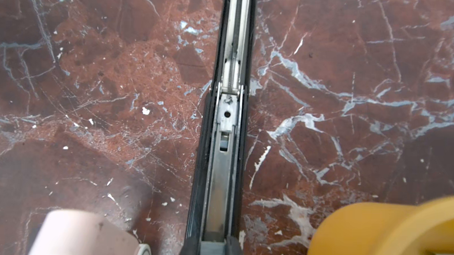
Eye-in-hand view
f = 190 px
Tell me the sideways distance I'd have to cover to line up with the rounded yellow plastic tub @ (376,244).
I'd say 6.1 cm right.
